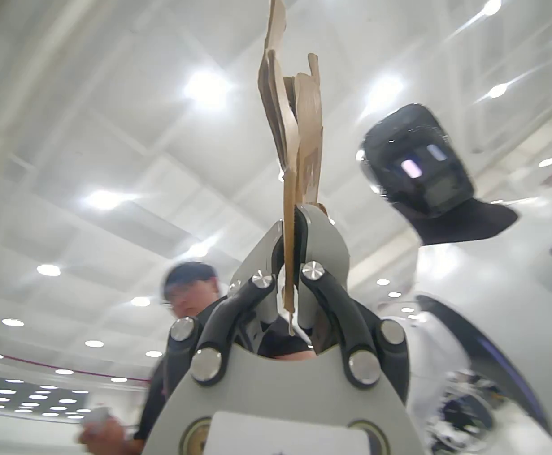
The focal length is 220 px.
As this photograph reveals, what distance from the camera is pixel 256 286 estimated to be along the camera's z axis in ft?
0.272

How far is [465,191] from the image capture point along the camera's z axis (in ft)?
1.176

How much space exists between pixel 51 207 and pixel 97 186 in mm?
827

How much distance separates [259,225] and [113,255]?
9.168 ft

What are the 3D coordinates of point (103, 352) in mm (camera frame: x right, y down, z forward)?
(-4468, 3259, 5498)

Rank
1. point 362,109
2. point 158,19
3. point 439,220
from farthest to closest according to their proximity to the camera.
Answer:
point 362,109, point 158,19, point 439,220

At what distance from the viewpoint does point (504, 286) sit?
25.6 cm

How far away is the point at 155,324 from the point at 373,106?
21.890 feet

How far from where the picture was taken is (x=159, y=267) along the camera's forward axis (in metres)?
4.372

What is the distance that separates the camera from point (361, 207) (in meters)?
5.037

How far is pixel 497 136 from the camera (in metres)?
4.477

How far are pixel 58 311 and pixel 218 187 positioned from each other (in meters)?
4.505

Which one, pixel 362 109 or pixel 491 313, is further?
pixel 362 109

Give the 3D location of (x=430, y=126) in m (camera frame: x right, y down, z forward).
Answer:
(0.281, -0.184, 0.369)

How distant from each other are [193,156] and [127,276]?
111.83 inches

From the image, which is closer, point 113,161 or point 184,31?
point 184,31

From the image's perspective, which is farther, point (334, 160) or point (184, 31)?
point (334, 160)

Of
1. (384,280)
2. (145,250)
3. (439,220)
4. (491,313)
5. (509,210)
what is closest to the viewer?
(491,313)

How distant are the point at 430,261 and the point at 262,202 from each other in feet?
12.439

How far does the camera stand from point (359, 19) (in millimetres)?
2724

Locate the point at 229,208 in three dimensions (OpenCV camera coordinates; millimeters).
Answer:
(-829, -360, 4055)

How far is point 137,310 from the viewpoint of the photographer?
4.904 metres

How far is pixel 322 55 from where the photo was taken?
2949 millimetres
